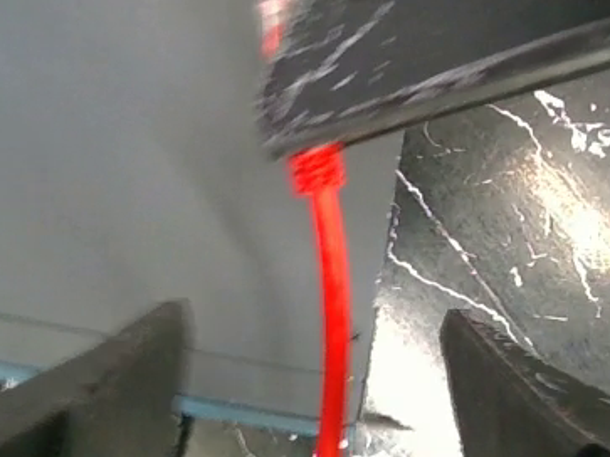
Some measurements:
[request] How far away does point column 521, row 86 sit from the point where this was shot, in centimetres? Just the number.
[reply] 9.5
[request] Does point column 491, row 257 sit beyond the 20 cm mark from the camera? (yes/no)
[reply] Yes
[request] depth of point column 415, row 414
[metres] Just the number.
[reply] 0.265
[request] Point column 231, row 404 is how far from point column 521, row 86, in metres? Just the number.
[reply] 0.160
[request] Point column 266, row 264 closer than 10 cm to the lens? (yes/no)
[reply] No
